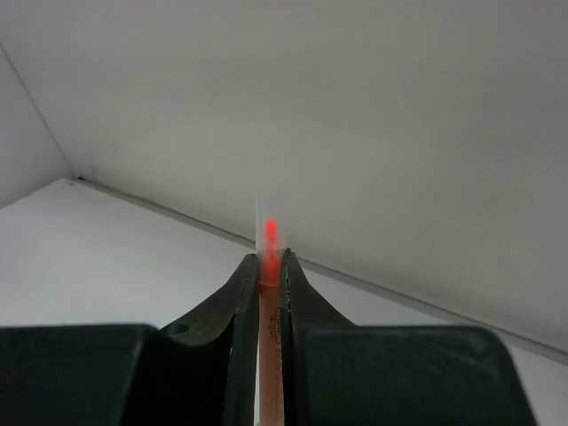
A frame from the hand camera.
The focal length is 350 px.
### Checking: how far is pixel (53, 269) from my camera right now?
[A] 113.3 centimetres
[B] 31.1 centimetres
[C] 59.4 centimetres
C

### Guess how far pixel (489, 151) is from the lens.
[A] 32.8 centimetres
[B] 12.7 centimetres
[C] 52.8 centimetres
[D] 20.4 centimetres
A

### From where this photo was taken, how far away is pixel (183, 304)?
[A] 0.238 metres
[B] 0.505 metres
B

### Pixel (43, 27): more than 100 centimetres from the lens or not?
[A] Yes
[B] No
B

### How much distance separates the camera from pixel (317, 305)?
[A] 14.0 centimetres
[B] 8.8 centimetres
B

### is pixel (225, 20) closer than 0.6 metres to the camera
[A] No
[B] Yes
B

